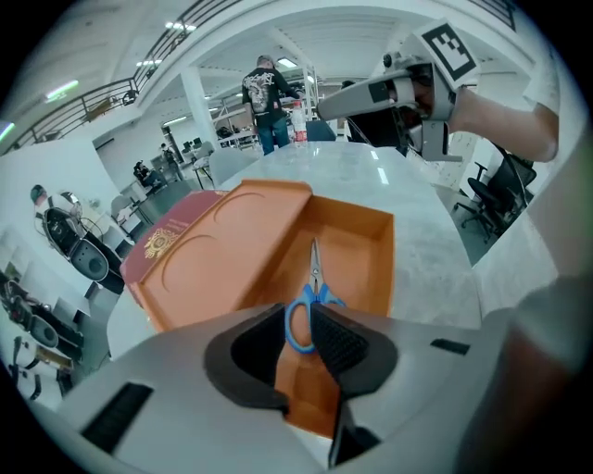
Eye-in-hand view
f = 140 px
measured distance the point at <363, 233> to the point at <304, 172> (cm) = 30.6
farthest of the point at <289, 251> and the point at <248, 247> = point at <289, 251>
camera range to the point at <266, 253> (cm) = 14.0
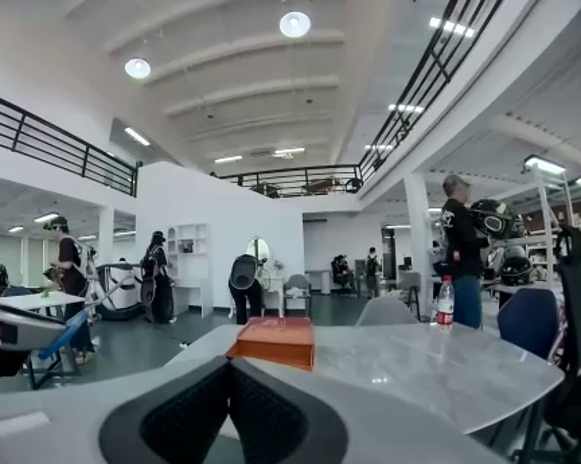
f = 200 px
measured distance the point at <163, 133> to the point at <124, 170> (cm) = 196.6
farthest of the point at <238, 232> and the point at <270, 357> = point at <238, 232>
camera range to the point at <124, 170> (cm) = 461.3
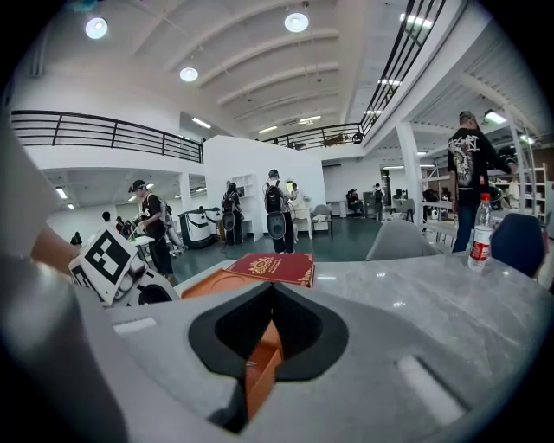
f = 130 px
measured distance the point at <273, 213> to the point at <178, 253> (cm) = 282.0
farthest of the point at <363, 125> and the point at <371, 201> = point at <371, 201>
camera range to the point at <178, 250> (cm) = 299.0
